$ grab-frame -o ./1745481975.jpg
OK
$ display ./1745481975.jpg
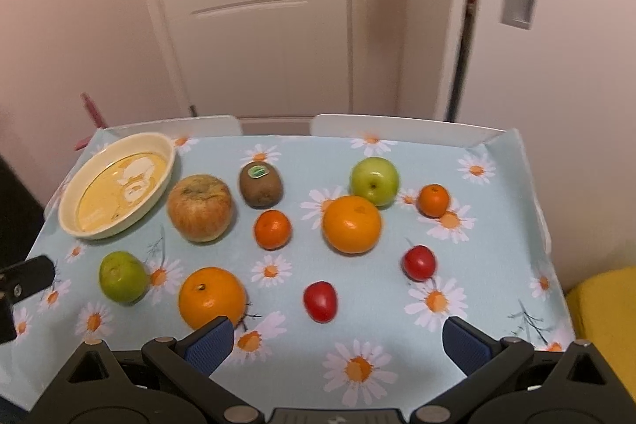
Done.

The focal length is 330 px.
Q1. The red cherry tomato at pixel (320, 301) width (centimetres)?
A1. Roughly 2.9 centimeters.

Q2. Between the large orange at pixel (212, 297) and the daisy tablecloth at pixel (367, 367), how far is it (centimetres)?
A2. Roughly 14.2 centimeters.

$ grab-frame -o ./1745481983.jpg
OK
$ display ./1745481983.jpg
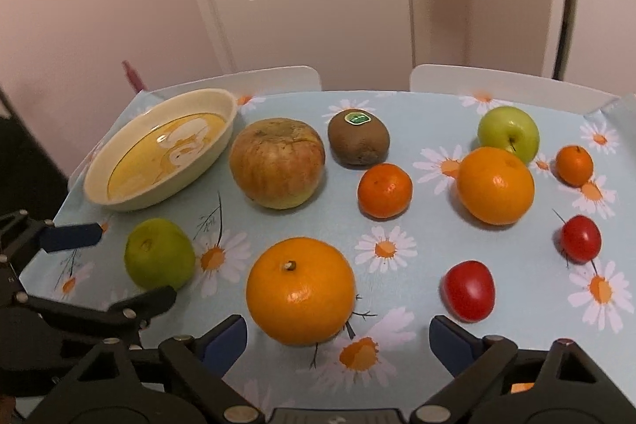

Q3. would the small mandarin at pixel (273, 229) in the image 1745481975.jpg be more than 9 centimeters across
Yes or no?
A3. No.

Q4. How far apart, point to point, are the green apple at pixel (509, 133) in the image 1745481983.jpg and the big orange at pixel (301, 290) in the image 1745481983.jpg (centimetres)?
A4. Roughly 19.9 centimeters.

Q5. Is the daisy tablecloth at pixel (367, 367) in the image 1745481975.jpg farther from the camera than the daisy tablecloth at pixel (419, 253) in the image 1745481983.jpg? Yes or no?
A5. Yes.

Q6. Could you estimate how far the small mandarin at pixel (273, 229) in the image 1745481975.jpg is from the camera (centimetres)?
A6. Roughly 31.7 centimeters.

